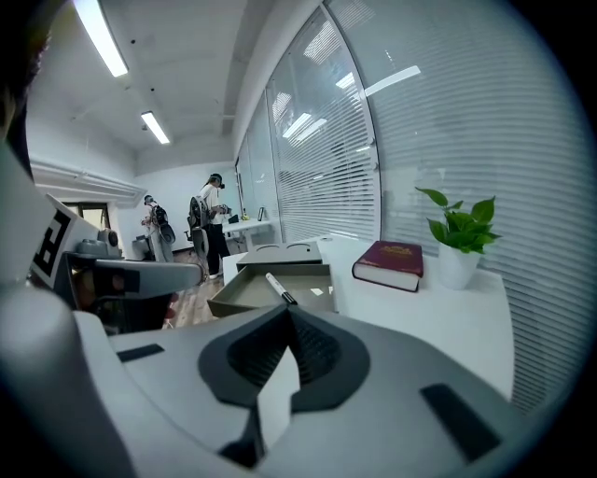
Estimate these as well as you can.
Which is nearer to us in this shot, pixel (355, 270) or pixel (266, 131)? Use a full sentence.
When pixel (355, 270) and pixel (266, 131) are compared by distance to the camera, the closer is pixel (355, 270).
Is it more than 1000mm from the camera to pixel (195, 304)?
Yep
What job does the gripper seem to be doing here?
Possibly moving small items into or out of an open box.
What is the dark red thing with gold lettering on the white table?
It looks like a thick hardcover book.
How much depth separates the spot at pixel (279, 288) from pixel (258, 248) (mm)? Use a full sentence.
The range offset of pixel (258, 248) beyond the spot at pixel (279, 288) is 208mm.
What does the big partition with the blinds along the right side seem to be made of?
It seems to be made of glass panels.
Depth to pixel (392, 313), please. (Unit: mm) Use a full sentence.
From the lens, pixel (392, 313) is about 203mm away.
